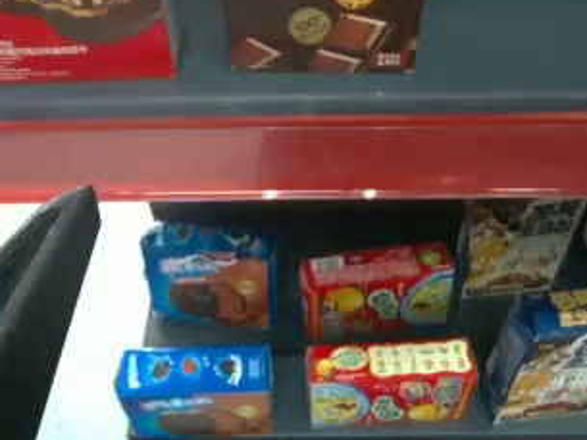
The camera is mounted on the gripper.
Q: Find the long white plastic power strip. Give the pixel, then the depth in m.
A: This photo doesn't show any long white plastic power strip.
Q: is there a red edge strip here
A: Yes.
